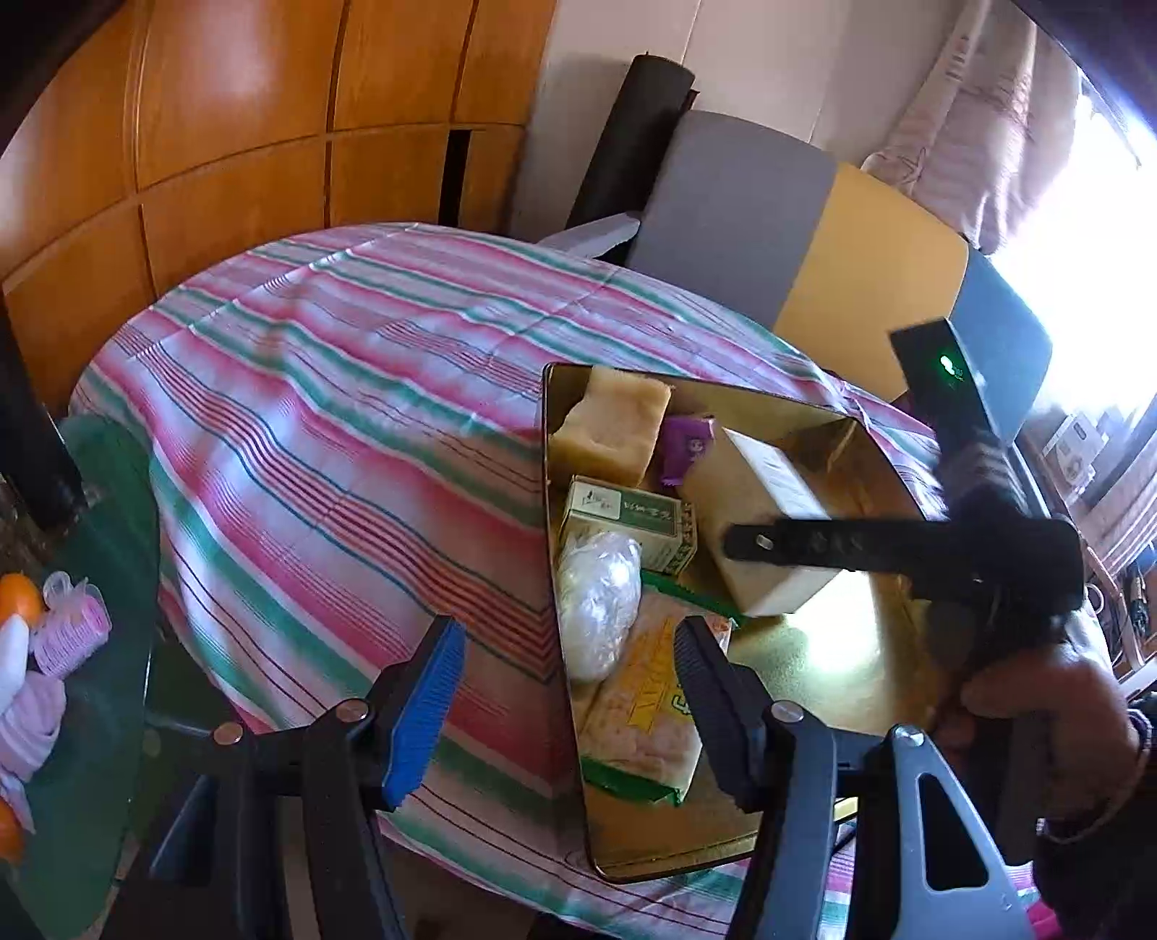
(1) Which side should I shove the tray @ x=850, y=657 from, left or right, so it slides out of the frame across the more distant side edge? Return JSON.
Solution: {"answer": "right"}
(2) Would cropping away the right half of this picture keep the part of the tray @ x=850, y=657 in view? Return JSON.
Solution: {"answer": "no"}
